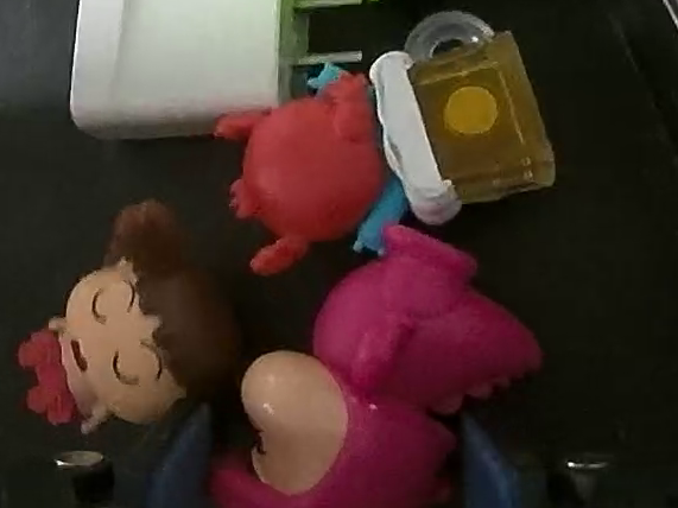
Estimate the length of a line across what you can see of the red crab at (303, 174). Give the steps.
Actual size ~ 2.9 cm
Edges: (231, 197), (380, 150)
Size in the image = sqrt((380 - 231)**2 + (197 - 150)**2) = 156 px
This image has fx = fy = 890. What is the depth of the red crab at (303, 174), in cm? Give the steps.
Depth = focal length * actual size / size in the image = 890 * 2.9 / 156 = 16.5 cm
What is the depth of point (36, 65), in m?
0.203
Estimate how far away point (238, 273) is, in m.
0.178
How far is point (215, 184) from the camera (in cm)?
18.3
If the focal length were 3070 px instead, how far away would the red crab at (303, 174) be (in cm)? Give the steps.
Depth = focal length * actual size / size in the image = 3070 * 2.9 / 156 = 57.1 cm
